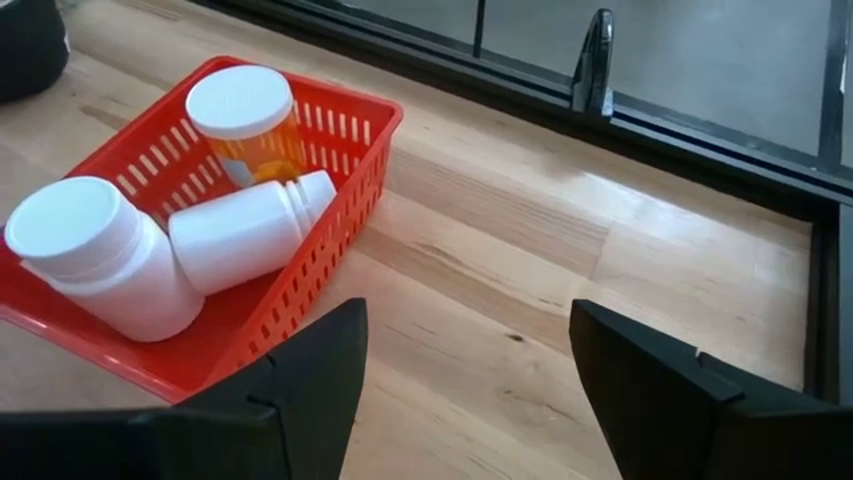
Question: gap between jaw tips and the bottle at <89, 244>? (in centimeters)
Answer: Around 13.2 cm to the bottle at <89, 244>.

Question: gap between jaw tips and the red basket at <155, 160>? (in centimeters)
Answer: Around 17.9 cm to the red basket at <155, 160>.

